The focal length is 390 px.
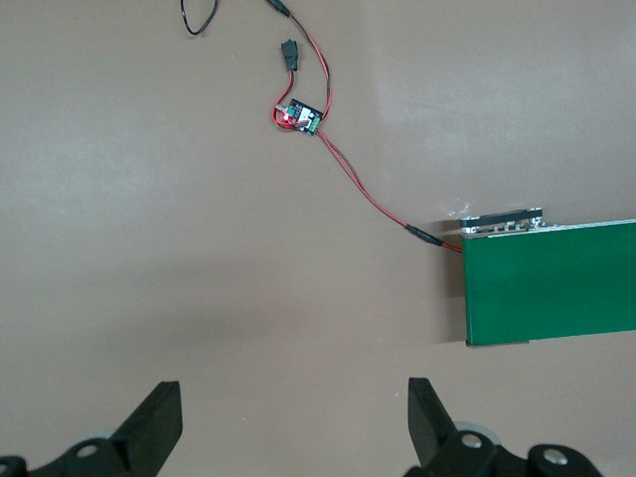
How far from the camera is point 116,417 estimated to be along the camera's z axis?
2.047 ft

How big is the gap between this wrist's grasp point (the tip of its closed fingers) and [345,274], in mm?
420

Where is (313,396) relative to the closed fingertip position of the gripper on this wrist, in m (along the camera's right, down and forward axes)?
(-0.002, 0.182, 0.448)

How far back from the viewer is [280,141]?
0.555 metres

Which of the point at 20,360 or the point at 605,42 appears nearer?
the point at 605,42

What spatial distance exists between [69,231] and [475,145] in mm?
617

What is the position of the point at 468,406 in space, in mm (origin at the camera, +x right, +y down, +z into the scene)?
(235, 261, 609)

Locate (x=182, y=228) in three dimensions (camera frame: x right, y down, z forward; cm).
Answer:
(-20.8, -2.2, 57.6)

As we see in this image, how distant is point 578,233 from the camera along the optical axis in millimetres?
494

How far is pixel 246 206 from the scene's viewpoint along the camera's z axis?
56.9 centimetres

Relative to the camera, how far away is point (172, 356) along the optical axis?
1.989 ft

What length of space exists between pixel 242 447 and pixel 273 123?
516mm

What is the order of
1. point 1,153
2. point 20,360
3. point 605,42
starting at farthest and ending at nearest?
point 20,360, point 1,153, point 605,42

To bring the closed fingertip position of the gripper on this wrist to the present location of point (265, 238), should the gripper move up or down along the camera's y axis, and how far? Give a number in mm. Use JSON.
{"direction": "up", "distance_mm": 69}

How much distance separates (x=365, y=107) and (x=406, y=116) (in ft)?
0.199

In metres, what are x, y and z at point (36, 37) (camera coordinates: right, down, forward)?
(-0.400, -0.289, 0.538)

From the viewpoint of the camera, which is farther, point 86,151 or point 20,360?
point 20,360

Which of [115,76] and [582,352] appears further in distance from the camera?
[582,352]

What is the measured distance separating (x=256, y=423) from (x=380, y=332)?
9.87 inches

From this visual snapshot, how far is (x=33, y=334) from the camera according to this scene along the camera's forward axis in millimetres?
605

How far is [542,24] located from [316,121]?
0.336 metres

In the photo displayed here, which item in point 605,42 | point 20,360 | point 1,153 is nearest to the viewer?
point 605,42

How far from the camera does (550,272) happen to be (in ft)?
1.651

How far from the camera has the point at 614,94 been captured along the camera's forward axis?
535mm

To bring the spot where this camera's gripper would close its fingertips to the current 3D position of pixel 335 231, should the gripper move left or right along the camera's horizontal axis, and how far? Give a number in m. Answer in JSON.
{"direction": "right", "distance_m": 0.031}

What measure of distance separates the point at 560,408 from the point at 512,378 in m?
0.096

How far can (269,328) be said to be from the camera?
597mm
